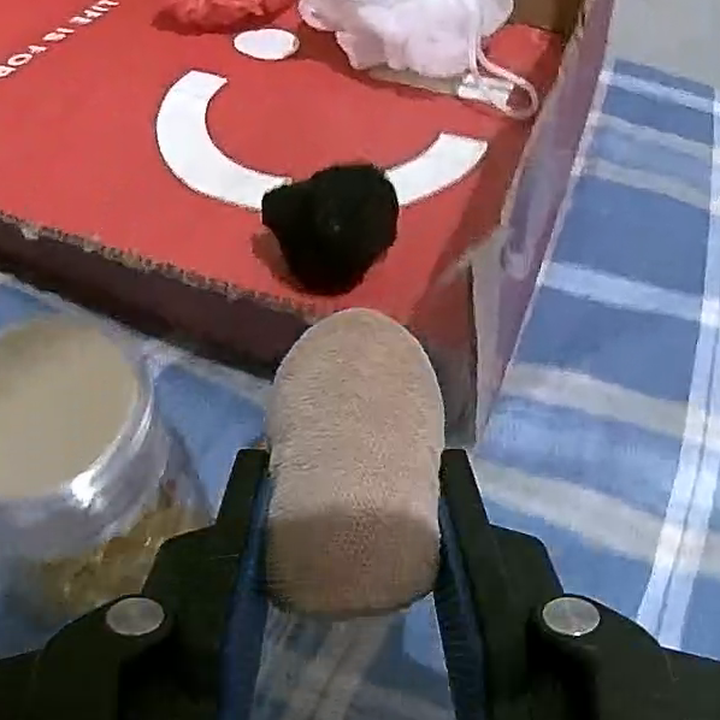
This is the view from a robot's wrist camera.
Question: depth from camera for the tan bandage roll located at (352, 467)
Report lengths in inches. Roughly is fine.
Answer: approximately 4 inches

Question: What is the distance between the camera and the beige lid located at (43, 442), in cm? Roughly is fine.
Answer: approximately 10 centimeters

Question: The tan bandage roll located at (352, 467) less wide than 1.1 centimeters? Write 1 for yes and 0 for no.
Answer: 0

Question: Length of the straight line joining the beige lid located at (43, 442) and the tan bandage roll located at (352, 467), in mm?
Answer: approximately 45 millimeters

